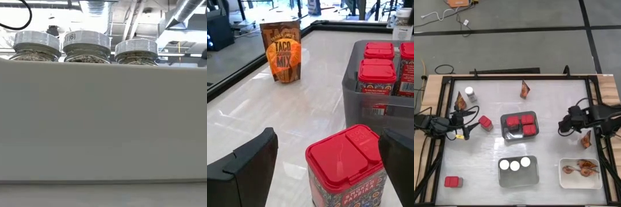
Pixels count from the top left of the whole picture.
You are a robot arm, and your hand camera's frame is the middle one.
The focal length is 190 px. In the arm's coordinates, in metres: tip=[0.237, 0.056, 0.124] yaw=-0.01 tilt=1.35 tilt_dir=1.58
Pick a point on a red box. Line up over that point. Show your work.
Red box: at (348, 164)
Where the gripper would land: (329, 177)
Gap right in the picture ≈ 0.015 m
Gap up in the picture ≈ 0.009 m
Picture right, in the arm's axes = (cos(yaw), sin(yaw)) = (cos(-0.01), sin(-0.01)) = (1.000, -0.010)
Picture up, in the arm's axes = (-sin(yaw), cos(yaw)) = (0.010, 1.000)
Move = gap right × picture right + gap up × picture up = 0.015 × (1.000, -0.010) + 0.009 × (0.010, 1.000) = (0.015, 0.009) m
New position = tip + move = (0.237, 0.056) + (0.015, 0.009) = (0.252, 0.065) m
Distance to move = √(0.015² + 0.009²) = 0.017 m
Lined up before the move (within 0.02 m)? 0.017 < 0.02, so yes
